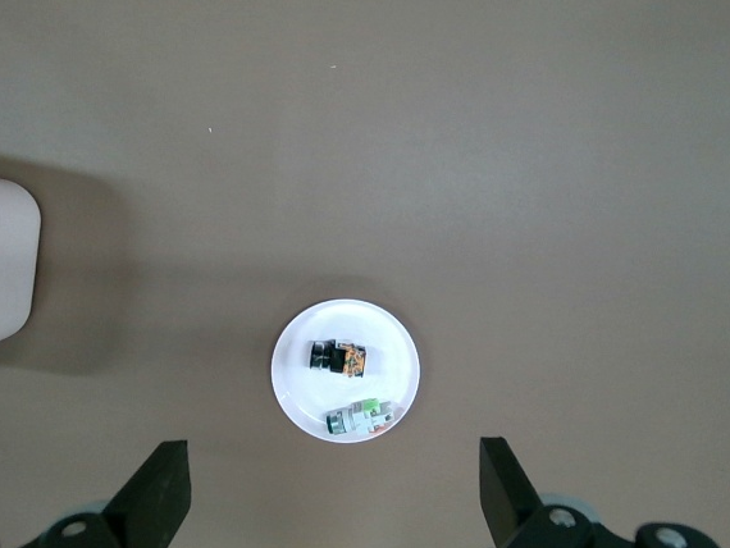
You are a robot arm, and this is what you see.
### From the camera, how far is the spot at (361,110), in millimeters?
Roughly 599 mm.

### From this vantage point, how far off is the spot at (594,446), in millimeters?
About 648 mm.

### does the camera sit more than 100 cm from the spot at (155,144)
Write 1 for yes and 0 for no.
0

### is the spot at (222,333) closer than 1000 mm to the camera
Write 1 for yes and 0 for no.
1

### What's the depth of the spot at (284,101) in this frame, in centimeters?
Maybe 59.8 cm.

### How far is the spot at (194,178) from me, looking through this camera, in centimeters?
I'd say 60.8 cm.

